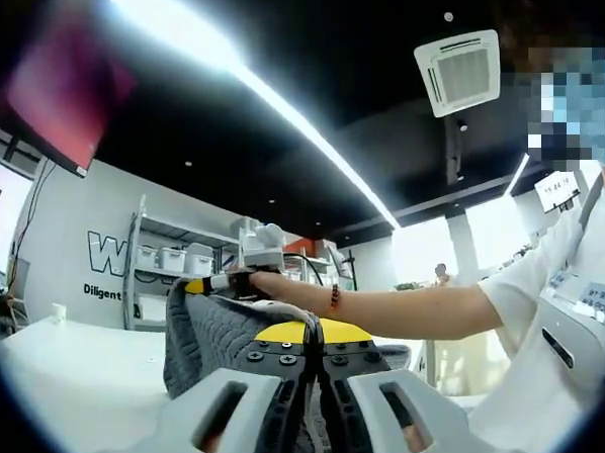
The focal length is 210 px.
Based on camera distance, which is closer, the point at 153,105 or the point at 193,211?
the point at 153,105

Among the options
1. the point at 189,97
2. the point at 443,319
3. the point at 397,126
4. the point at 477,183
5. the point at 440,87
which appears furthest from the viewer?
the point at 477,183

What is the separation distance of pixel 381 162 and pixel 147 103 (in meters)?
3.388

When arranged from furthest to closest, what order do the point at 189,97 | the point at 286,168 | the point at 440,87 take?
1. the point at 286,168
2. the point at 189,97
3. the point at 440,87

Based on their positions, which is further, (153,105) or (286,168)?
(286,168)

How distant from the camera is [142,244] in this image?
2.187 metres

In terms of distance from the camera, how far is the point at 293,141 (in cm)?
256.3

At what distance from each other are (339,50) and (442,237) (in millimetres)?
5126

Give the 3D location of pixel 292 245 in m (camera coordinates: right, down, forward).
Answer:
(-0.214, 0.413, 4.726)

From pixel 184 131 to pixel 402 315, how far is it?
2.672m

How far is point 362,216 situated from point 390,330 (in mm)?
4848

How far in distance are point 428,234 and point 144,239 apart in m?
6.141

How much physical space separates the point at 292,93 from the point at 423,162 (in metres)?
2.523

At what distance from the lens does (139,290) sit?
79.29 inches

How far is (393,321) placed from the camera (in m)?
0.251

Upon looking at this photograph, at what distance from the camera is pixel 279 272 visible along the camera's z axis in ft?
1.154

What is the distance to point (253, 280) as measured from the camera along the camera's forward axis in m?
0.320

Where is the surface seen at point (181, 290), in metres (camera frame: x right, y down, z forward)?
(-0.211, 0.111, 0.318)

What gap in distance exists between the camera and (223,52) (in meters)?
1.096

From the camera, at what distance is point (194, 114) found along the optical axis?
1.896 meters

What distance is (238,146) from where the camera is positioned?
2484 millimetres

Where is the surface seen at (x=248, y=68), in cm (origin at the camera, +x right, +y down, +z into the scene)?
(-43.5, -123.0, 129.5)

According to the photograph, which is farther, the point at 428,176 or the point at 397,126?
the point at 428,176
